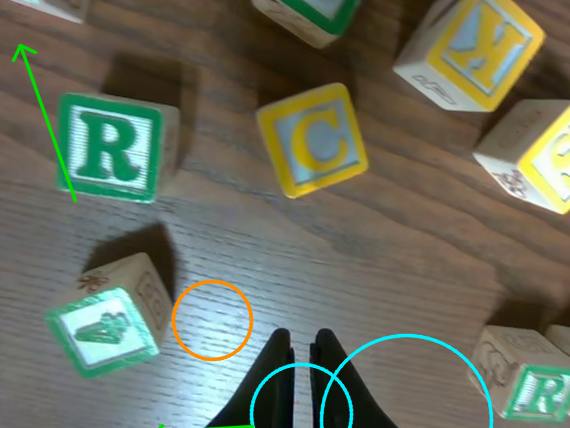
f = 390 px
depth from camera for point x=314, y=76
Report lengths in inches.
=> 5.7 in
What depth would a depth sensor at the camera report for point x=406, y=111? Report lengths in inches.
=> 6.0 in
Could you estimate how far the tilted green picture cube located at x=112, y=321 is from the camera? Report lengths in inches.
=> 5.3 in
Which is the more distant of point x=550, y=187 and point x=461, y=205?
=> point x=461, y=205
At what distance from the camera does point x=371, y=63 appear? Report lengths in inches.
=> 5.8 in
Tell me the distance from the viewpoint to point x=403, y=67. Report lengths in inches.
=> 5.4 in
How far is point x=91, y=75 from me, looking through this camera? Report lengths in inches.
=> 5.5 in
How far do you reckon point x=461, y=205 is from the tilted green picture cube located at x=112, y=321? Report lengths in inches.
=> 5.7 in
